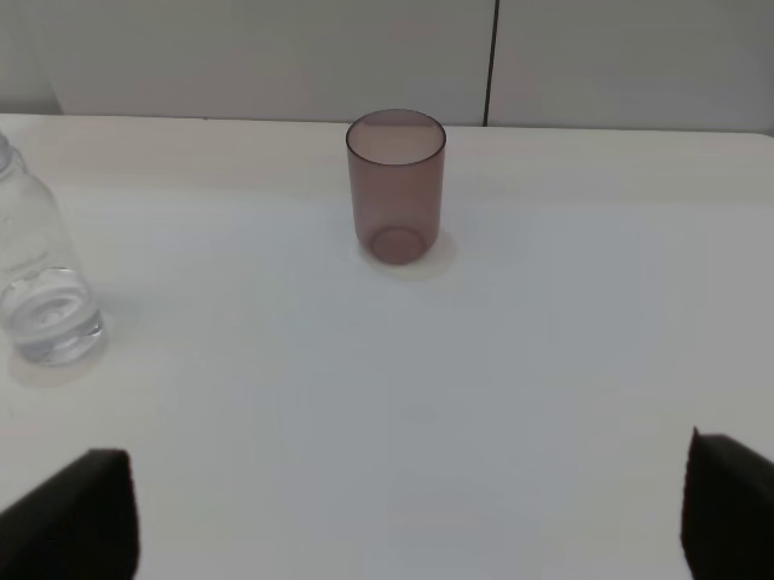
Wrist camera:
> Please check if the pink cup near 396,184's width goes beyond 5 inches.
nope
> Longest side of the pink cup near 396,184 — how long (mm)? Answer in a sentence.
The length of the pink cup near 396,184 is about 115 millimeters.
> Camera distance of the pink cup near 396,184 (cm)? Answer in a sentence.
The distance between the lens and the pink cup near 396,184 is 50.0 centimeters.
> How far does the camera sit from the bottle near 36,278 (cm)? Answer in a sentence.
The camera sees the bottle near 36,278 at a depth of 45.1 centimeters.
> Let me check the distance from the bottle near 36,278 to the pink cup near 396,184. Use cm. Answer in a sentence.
The real-world distance between the bottle near 36,278 and the pink cup near 396,184 is approximately 23.3 centimeters.
